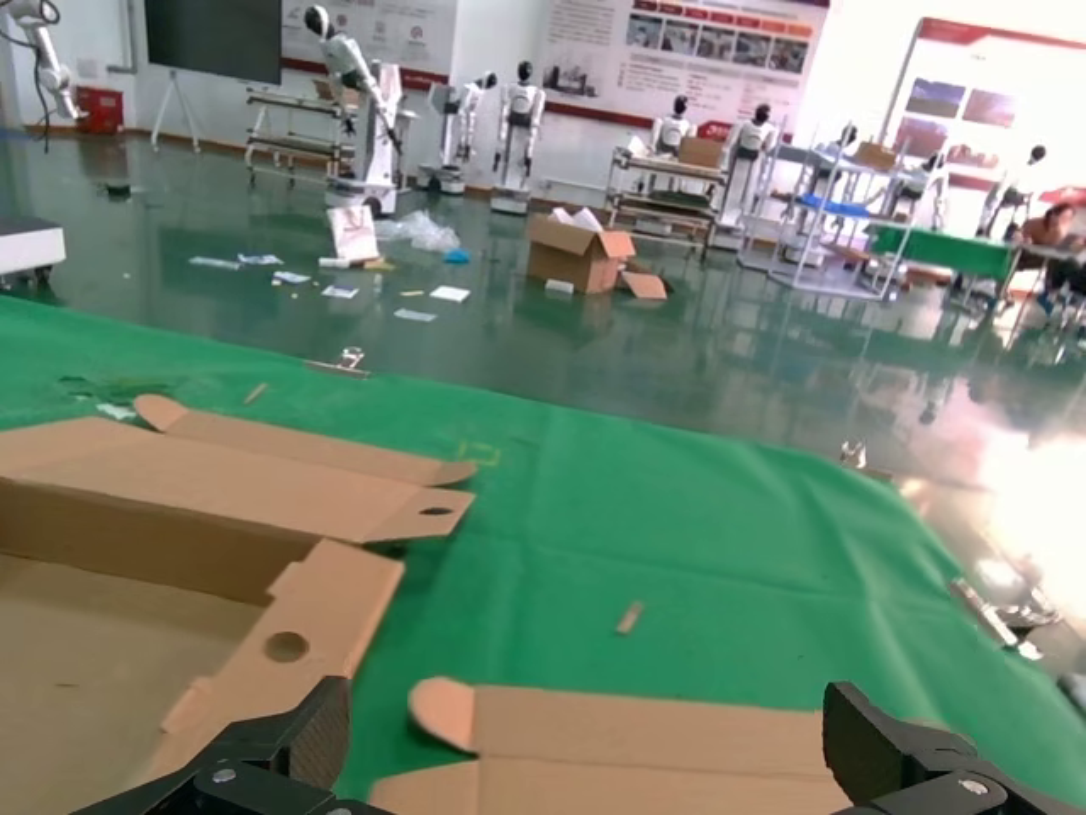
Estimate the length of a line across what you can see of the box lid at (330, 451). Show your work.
Real span ~ 28.9 cm
Edge pixels: (136, 409), (461, 480)
Span in the image = sqrt((461 - 136)**2 + (480 - 409)**2) = 333 px
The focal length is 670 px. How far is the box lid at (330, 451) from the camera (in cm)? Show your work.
Distance from the camera = focal length * real span / span in the image = 670 * 28.9 / 333 = 58.1 cm
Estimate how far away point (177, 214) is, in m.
4.272
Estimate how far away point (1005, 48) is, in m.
4.887
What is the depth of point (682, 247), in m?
5.891
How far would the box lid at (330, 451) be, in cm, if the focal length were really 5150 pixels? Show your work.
Distance from the camera = focal length * real span / span in the image = 5150 * 28.9 / 333 = 447.0 cm
